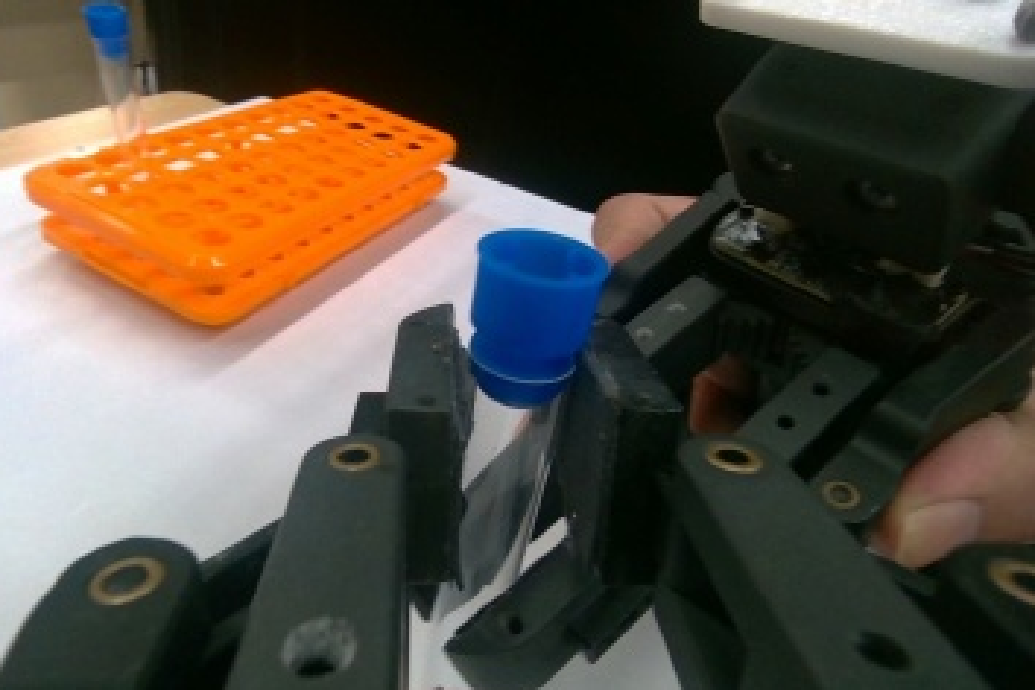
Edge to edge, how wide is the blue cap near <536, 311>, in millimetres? 16
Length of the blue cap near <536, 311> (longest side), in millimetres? 25
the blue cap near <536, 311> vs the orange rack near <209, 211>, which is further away orange rack
